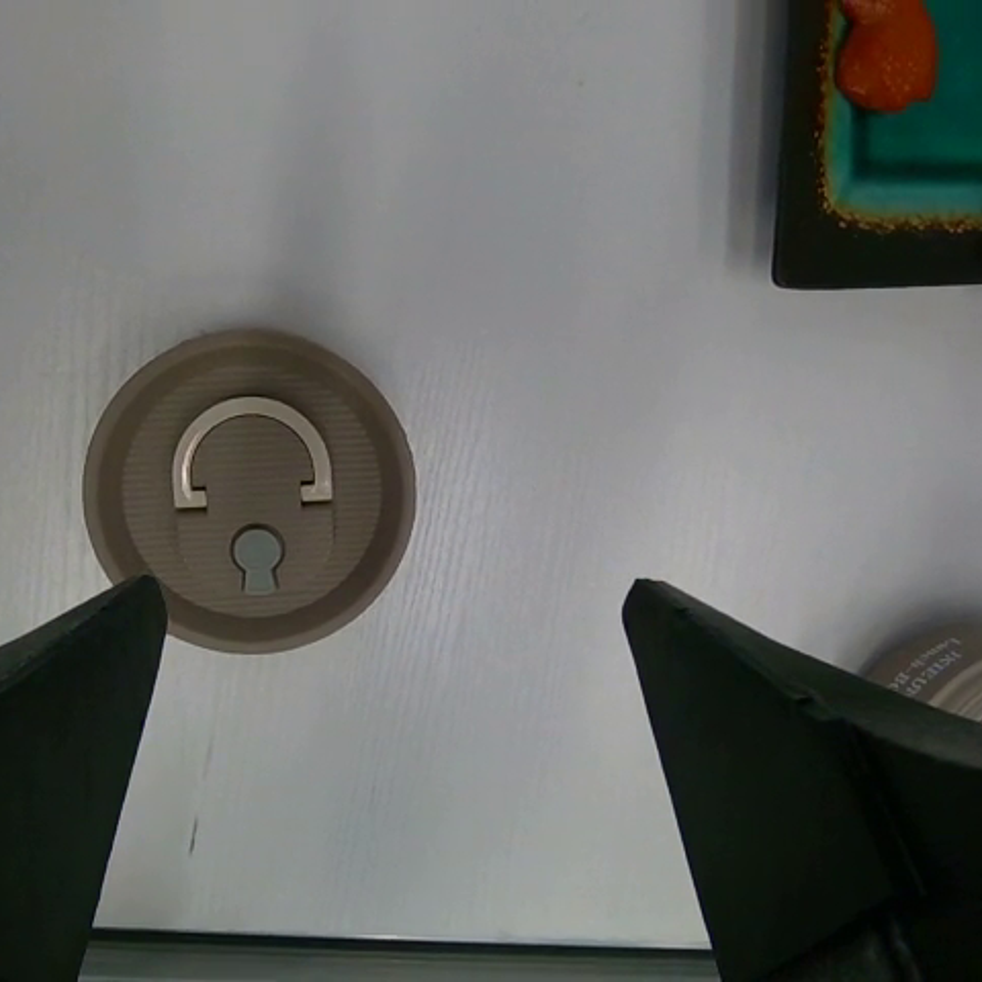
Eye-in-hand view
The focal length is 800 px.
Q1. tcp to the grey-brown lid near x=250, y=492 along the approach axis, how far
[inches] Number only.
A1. 3.9

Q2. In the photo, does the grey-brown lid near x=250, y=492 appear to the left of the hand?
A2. yes

